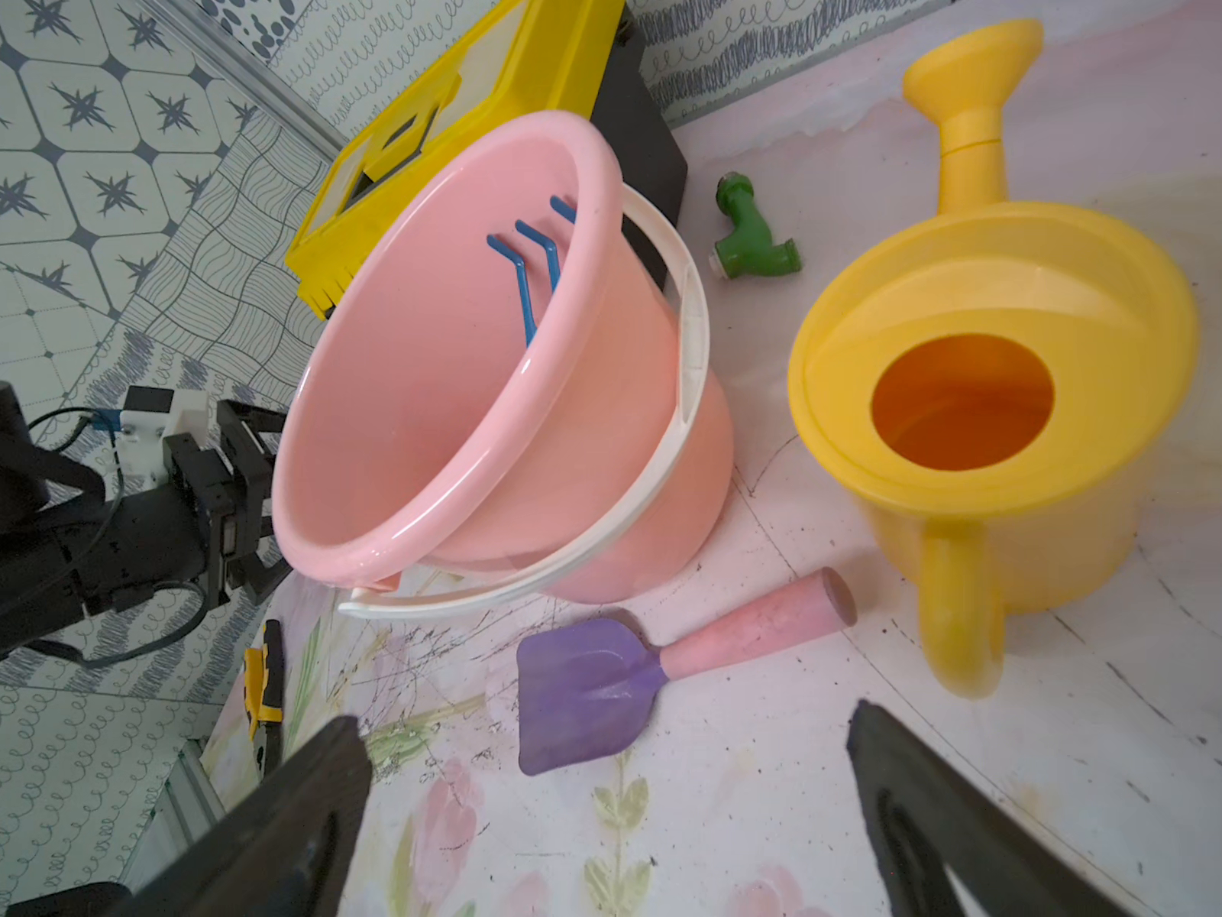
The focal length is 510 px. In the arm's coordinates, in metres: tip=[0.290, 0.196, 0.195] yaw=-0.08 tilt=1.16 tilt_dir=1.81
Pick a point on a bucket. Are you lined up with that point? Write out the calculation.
Bucket: at (504, 444)
Spot straight below the gripper: (855, 790)
Error right in the picture: about -0.038 m
Error up in the picture: about 0.077 m
Picture right, in the arm's axes = (cos(yaw), sin(yaw)) = (cos(-0.08), sin(-0.08)) = (0.997, -0.080)
Picture up, in the arm's axes = (-sin(yaw), cos(yaw)) = (0.080, 0.997)
Move = error right * picture right + error up * picture up = -0.038 * (0.997, -0.080) + 0.077 * (0.080, 0.997) = (-0.032, 0.080) m
Target = tip + move = (0.290, 0.196) + (-0.032, 0.080) = (0.258, 0.276) m
Distance to move = sqrt((-0.032)^2 + 0.080^2) = 0.086 m
Lined up (within 0.02 m)? 0.086 >= 0.02, so no
